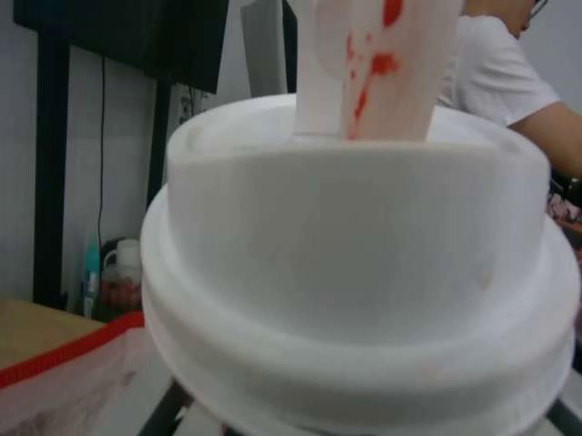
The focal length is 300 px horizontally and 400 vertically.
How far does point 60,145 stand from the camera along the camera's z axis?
2.269ft

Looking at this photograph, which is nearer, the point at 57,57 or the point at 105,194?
the point at 57,57

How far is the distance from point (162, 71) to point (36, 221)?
43.3cm

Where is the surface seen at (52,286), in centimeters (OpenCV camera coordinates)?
(-59.8, 12.9, 73.7)

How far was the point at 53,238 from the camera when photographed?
0.724 metres

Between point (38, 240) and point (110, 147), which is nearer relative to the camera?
point (38, 240)

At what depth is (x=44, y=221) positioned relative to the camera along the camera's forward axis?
0.711 metres

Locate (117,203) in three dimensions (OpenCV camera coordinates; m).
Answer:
(-0.592, -0.036, 1.010)

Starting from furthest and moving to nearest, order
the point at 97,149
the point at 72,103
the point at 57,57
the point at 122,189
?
the point at 122,189 → the point at 97,149 → the point at 72,103 → the point at 57,57

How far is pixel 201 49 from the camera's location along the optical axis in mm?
1064

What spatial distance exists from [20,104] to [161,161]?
0.499 meters

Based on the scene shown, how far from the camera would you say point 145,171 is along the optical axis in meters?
1.151

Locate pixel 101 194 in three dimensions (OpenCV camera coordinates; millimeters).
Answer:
(-594, -55, 926)

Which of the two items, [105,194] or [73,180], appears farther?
[105,194]

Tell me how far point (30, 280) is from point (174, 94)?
0.676 m

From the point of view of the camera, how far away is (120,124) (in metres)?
0.948

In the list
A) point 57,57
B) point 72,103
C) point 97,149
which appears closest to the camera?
point 57,57

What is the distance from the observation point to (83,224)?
0.871 metres

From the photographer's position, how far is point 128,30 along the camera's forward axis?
688 mm

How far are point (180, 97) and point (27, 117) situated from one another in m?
0.576

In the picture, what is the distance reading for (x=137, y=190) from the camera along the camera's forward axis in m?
1.115

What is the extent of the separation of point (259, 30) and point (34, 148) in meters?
1.066

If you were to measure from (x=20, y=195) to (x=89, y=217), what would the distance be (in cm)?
18.1
